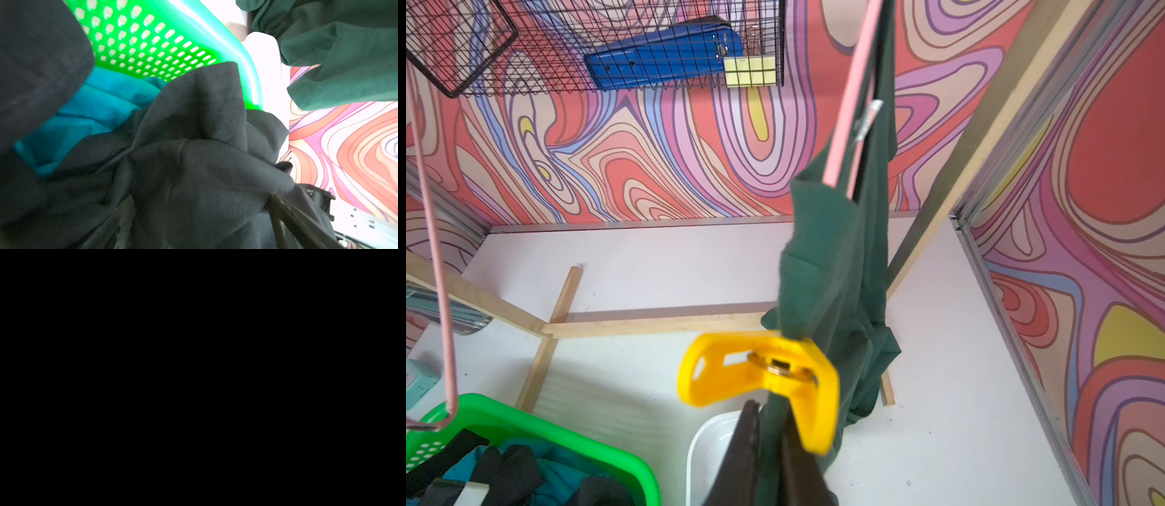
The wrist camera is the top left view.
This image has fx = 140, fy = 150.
Q1. Determine whether the turquoise t-shirt at pixel 97,107 is within 40mm of the end-effector fingertips.
A1. no

